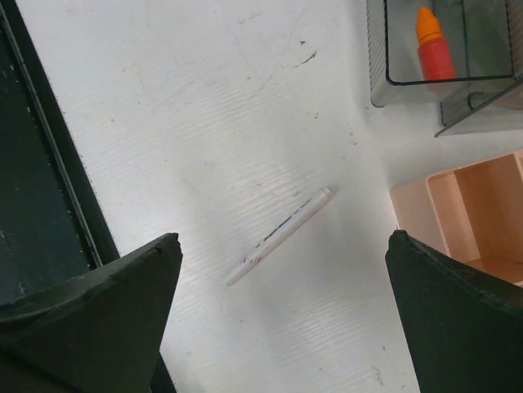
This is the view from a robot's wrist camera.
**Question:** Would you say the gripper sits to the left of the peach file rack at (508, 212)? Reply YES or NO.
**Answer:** YES

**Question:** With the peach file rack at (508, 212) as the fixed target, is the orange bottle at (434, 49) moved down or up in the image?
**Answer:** down

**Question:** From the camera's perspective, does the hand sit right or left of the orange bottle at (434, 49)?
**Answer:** left

